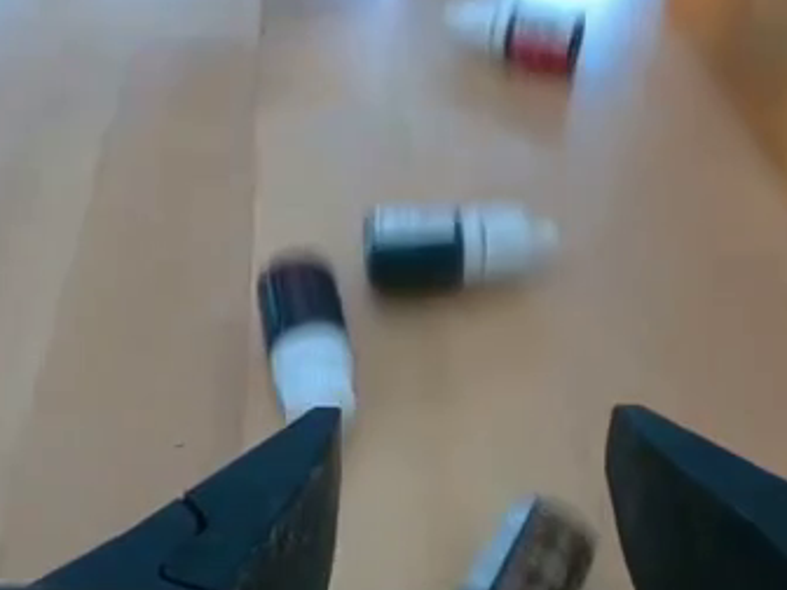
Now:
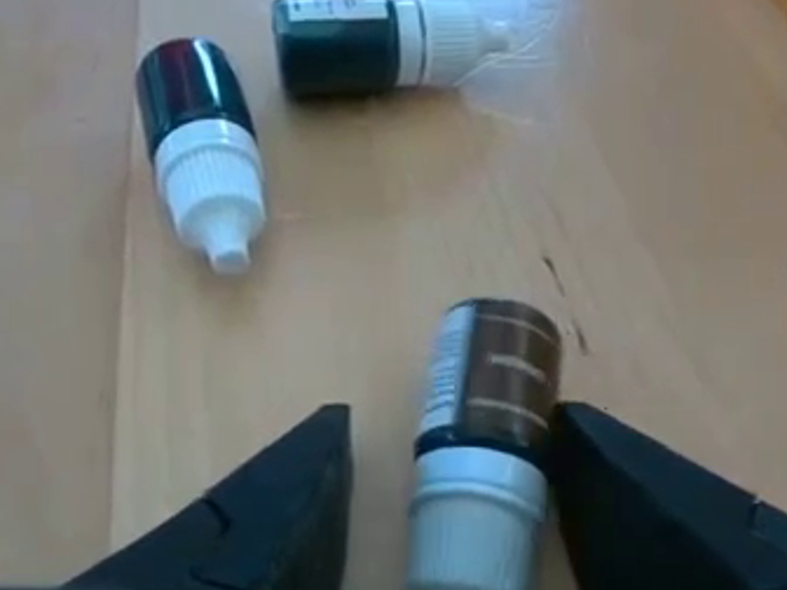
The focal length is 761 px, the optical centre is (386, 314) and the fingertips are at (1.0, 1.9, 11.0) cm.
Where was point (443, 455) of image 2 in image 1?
out of view
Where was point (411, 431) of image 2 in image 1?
[454, 581]
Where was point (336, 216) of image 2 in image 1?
[411, 398]
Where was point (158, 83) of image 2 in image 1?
[275, 297]
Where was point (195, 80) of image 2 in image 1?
[305, 297]
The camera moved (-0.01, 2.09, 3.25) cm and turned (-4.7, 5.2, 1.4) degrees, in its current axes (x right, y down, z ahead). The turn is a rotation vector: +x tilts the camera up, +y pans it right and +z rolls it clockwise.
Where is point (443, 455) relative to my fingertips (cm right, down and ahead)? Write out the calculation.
Match in image 1: out of view, so can't triangulate
Depth by eye ≈ 8.7 cm
Right of the camera = (x - centre x) · depth / focal length = (443 - 386) · 8.7 / 761 = 0.7 cm
Down from the camera = (y - centre y) · depth / focal length = (455 - 314) · 8.7 / 761 = 1.6 cm
From the fingertips = (right, down, depth) - fingertips = (0.7, 1.6, 8.7) - (1.0, 1.9, 11.0) = (-0.3, -0.3, -2.3) cm
Is that point where the fingertips would close? maybe
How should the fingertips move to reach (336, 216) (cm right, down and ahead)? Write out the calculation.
Match in image 1: (411, 398)
Lens distortion: small
Corrected for the turn = (411, 398) rotated by (4.7, -5.2, -1.4) degrees = (343, 335)
Parallax in y = 335 - 216 = 119 px
Pixels from centre = 335 - 314 = 21 px
Depth = (focal length · move down - pixels from centre · move ahead) / parallax = (761 · 2.09 - 21 · 3.25) / 119 = (1590.49 - 68.25) / 119 = 1522.24 / 119 = 12.8 cm
Right of the camera = (x - centre x) · depth / focal length = (336 - 386) · 12.8 / 761 = -0.8 cm
Down from the camera = (y - centre y) · depth / focal length = (216 - 314) · 12.8 / 761 = -1.6 cm
From the fingertips = (right, down, depth) - fingertips = (-0.8, -1.6, 12.8) - (1.0, 1.9, 11.0) = (-1.8, -3.5, 1.8) cm
Is that point where the fingertips would close? no
